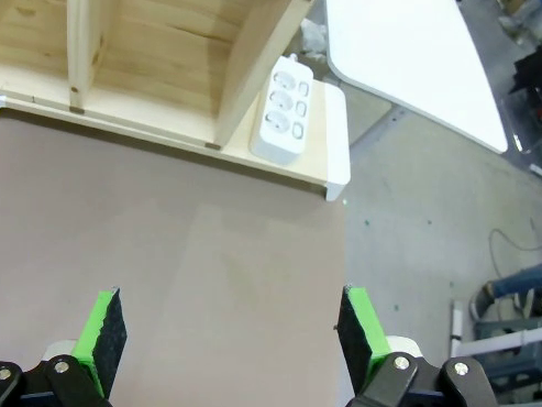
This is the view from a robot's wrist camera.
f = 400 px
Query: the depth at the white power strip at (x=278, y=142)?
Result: It's roughly 53.4 cm from the lens.
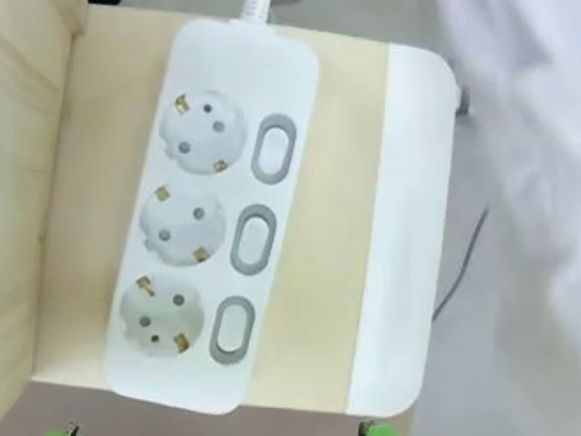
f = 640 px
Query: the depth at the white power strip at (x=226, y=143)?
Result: It's roughly 28.5 cm from the lens.
